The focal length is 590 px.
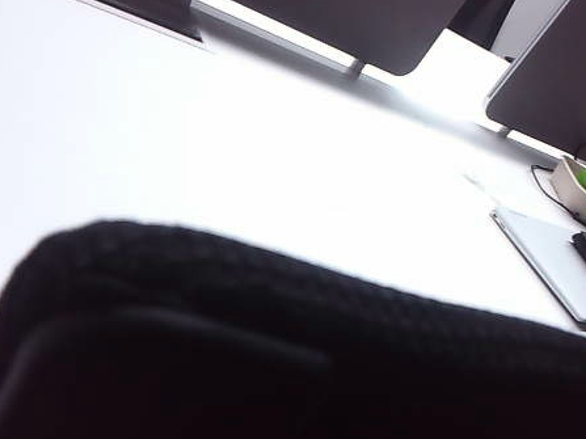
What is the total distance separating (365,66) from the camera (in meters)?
1.096

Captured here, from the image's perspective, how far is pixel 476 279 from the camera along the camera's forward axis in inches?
26.73

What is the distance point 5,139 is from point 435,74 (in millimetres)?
1196

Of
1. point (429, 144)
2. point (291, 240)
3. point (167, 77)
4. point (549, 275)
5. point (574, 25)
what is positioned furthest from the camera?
point (574, 25)

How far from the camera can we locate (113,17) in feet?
2.360

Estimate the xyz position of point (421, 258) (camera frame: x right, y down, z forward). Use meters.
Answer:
(0.141, 0.043, 0.646)

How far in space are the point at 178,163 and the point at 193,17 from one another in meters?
0.386

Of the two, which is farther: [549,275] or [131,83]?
[549,275]

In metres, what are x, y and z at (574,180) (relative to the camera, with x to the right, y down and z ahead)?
(0.554, -0.077, 1.157)

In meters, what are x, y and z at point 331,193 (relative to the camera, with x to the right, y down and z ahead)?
(0.042, -0.029, 0.656)

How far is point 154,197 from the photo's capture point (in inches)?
19.14

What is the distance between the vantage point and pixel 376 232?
0.639 metres

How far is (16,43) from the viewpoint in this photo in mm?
561

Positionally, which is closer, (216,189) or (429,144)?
(216,189)

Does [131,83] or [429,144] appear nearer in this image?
[131,83]

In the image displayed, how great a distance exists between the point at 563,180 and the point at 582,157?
0.276 m

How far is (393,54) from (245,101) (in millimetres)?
453

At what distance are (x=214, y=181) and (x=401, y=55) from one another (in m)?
0.657

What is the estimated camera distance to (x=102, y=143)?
19.97 inches

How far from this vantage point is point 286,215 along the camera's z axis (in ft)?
1.872

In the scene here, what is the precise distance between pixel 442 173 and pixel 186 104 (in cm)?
43.8

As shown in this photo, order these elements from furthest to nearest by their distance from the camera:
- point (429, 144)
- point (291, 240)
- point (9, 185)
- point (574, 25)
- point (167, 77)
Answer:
1. point (574, 25)
2. point (429, 144)
3. point (167, 77)
4. point (291, 240)
5. point (9, 185)

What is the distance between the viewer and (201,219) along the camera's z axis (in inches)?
19.44
